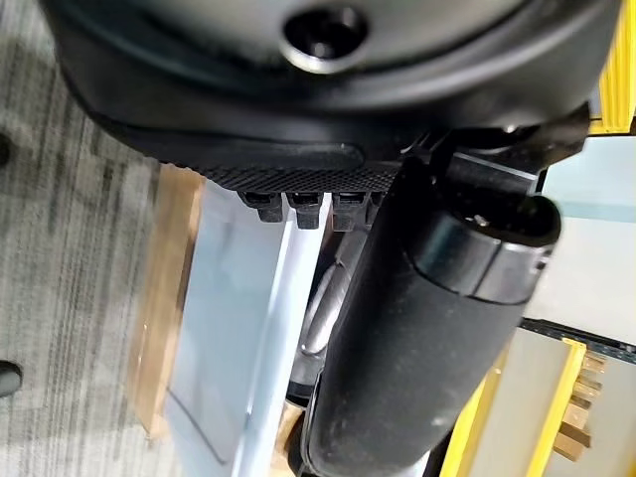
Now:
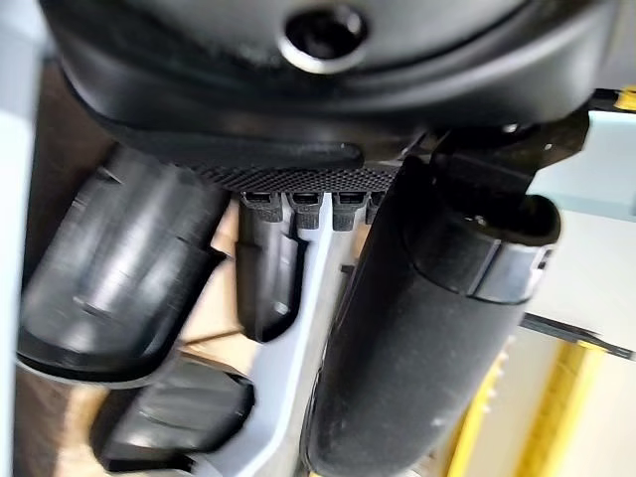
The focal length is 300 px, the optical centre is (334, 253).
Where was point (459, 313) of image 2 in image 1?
on the gripper
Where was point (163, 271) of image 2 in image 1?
hidden
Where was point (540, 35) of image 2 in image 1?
on the gripper
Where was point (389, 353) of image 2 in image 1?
on the gripper
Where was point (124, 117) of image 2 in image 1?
on the gripper
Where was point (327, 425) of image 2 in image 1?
on the gripper
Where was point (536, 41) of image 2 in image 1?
on the gripper
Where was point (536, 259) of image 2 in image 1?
on the gripper
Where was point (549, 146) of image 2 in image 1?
on the gripper
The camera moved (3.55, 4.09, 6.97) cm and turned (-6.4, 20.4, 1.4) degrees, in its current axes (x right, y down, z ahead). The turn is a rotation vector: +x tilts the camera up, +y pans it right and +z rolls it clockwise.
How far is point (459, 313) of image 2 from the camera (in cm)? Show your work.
Same point in image 1: it moves with the camera, so can't triangulate
Depth by eye ≈ 6.2 cm
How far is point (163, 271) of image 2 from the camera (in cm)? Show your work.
Same point in image 1: hidden, so can't triangulate
Depth by eye ≈ 28.8 cm
